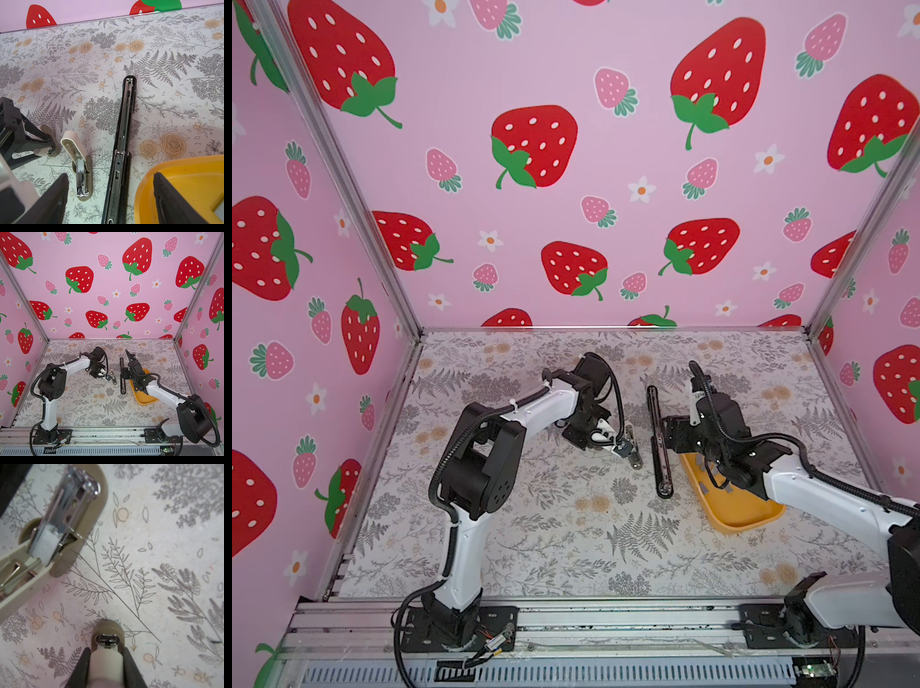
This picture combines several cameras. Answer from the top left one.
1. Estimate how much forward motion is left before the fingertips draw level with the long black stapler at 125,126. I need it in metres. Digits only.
0.12
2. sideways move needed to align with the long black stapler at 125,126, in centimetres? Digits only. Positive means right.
3
